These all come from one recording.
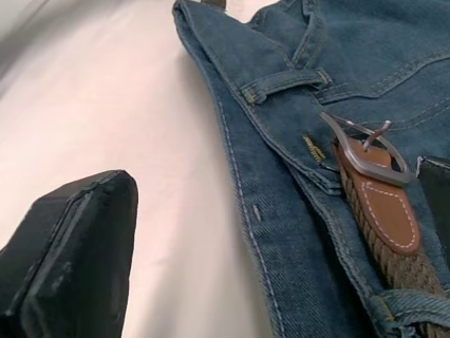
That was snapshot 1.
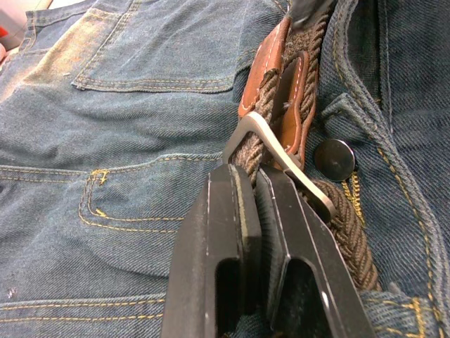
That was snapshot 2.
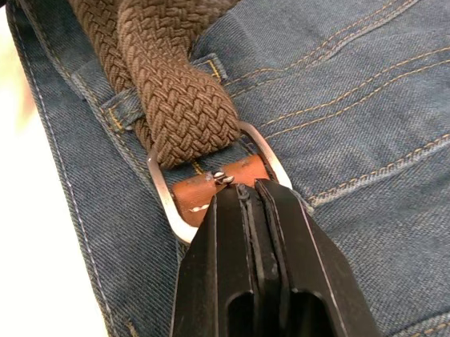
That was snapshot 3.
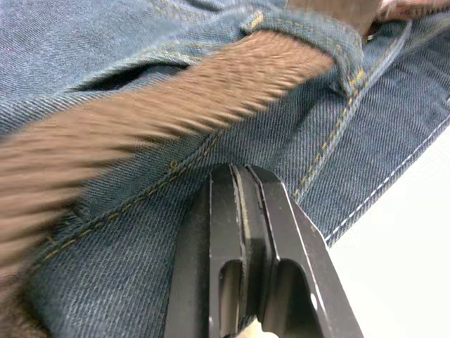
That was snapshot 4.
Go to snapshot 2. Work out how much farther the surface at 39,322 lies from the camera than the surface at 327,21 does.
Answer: I'd say 3.9 centimeters.
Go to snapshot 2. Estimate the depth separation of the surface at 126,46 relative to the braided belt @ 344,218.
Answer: Close to 19.3 centimeters.
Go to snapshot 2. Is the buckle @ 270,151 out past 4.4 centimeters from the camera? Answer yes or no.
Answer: yes
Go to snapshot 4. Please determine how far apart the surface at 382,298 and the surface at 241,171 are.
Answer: About 6.5 centimeters, straight-line.
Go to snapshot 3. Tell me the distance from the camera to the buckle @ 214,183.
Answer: The buckle @ 214,183 sits about 10.7 centimeters away.
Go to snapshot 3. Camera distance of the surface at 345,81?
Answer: 15.1 centimeters from the camera.
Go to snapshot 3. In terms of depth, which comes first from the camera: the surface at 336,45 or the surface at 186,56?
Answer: It looks like the surface at 186,56 is nearer.
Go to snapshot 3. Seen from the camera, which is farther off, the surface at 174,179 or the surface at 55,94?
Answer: I'd go with the surface at 55,94.
